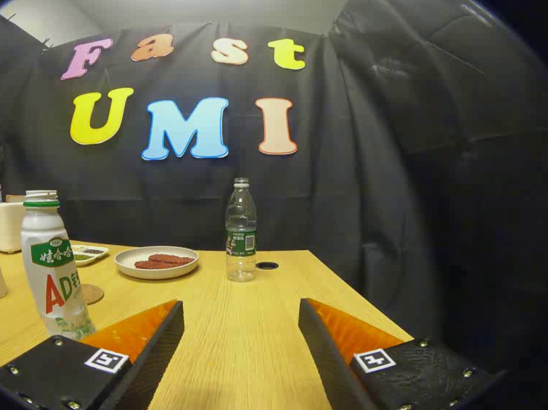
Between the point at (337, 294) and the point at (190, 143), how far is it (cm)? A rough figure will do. 73
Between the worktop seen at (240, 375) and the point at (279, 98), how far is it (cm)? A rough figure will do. 99
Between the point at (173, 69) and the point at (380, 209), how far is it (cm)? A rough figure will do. 106
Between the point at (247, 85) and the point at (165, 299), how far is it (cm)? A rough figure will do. 91
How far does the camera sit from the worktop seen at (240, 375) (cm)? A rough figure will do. 17
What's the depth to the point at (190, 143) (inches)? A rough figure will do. 31
